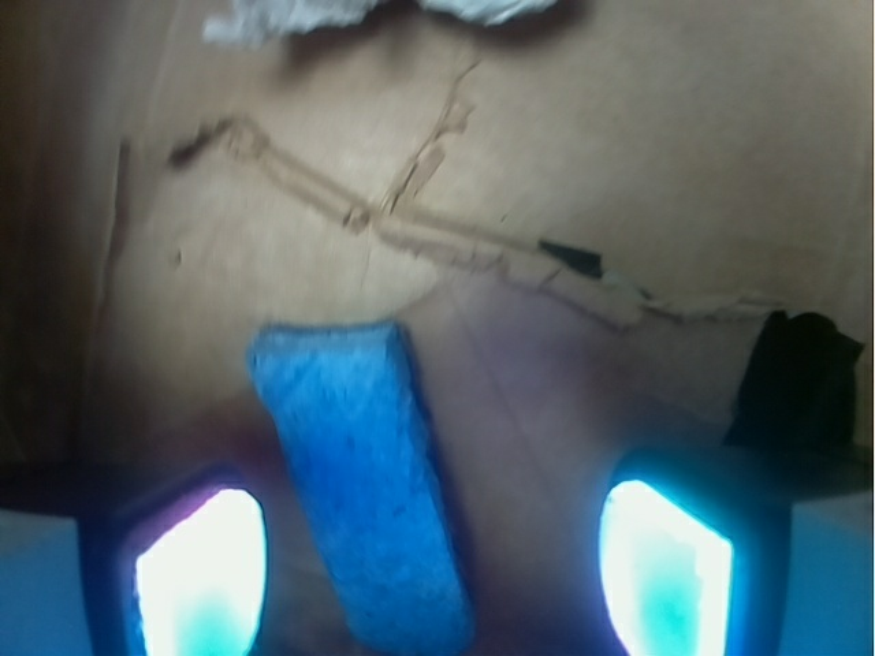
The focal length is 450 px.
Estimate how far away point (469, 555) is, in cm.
10.4
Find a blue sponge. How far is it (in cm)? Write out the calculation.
Position in the image: (335, 388)
Edge pixels: (303, 506), (434, 471)
Apparent span = sqrt((434 - 303)**2 + (506 - 471)**2) = 136 px
Actual span ~ 2.7 cm
Depth = focal length * actual span / apparent span = 450 * 2.7 / 136 = 8.9 cm
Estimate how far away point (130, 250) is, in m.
0.100
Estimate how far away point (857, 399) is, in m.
0.088
